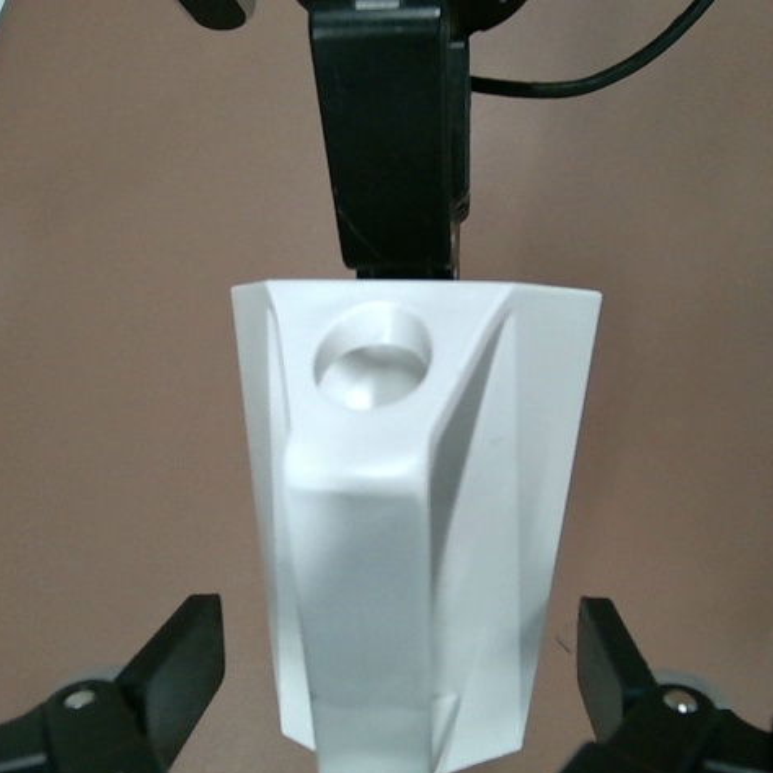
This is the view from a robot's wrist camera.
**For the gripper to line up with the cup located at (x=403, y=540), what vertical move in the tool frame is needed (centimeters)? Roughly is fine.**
Up 5 cm.

